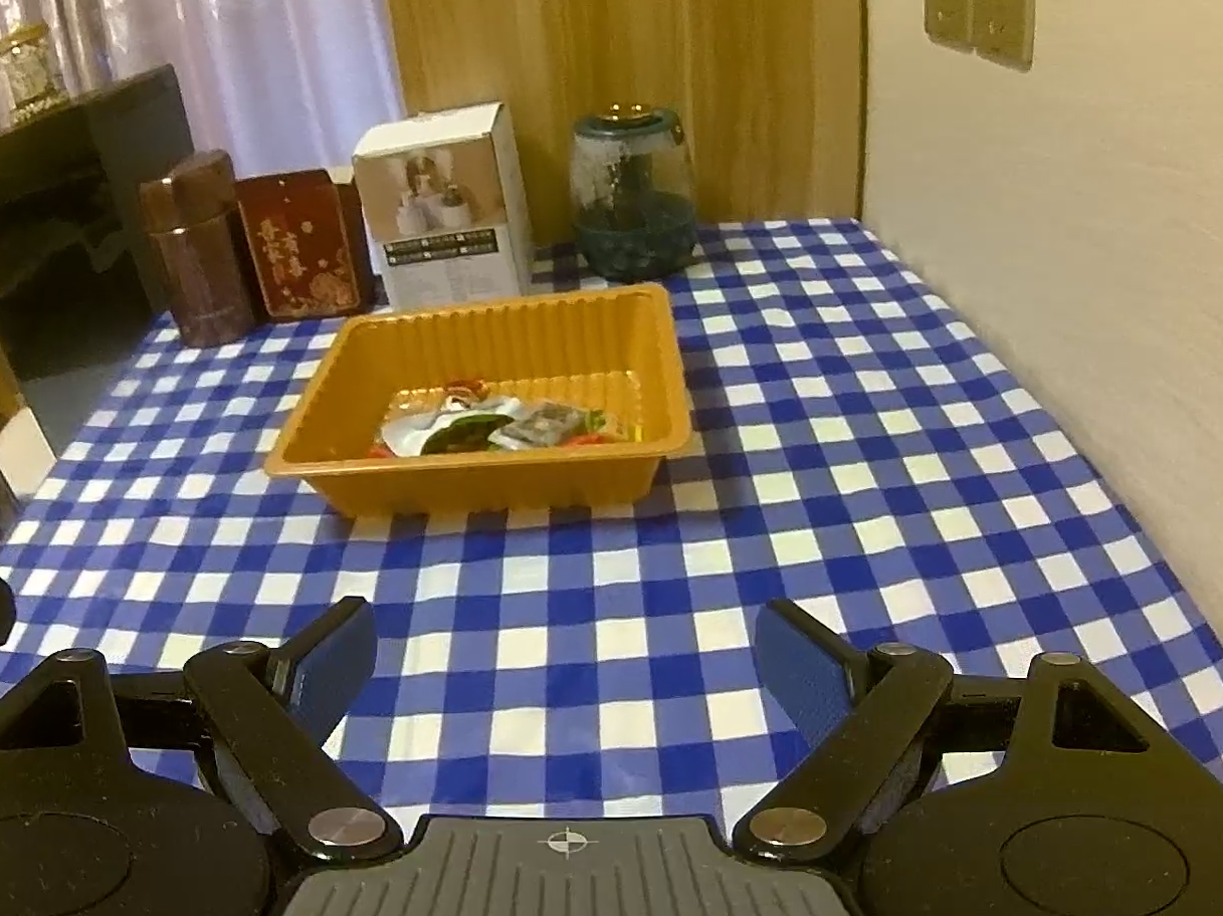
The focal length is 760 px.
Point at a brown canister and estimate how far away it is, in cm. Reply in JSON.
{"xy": [191, 208], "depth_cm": 67.9}
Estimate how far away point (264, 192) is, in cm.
68.4
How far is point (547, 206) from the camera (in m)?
0.818
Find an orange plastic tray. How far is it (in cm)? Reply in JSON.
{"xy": [581, 349], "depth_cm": 61.5}
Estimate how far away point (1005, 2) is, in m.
0.445
